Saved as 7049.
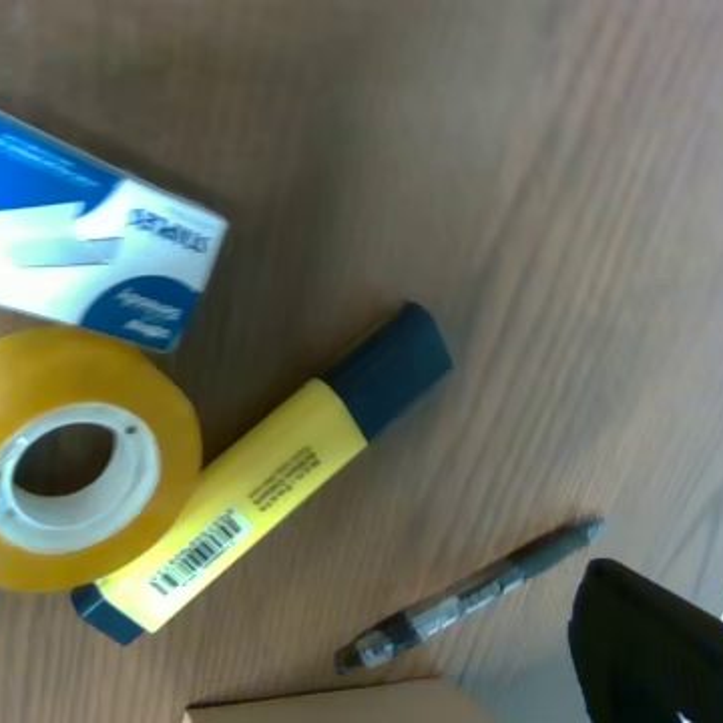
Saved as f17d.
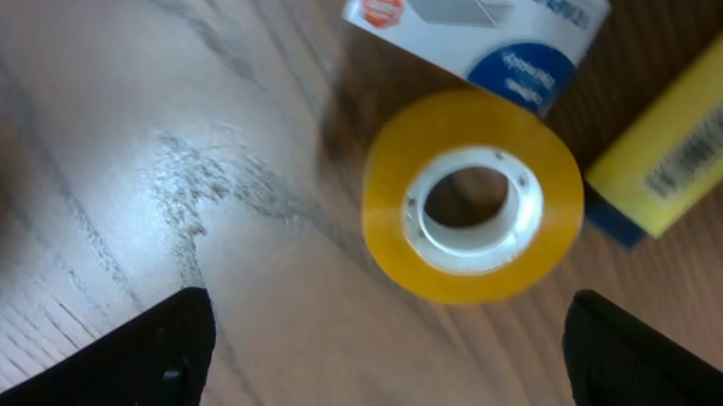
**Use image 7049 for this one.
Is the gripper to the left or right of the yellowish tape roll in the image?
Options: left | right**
right

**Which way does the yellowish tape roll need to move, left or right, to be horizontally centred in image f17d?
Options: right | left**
left

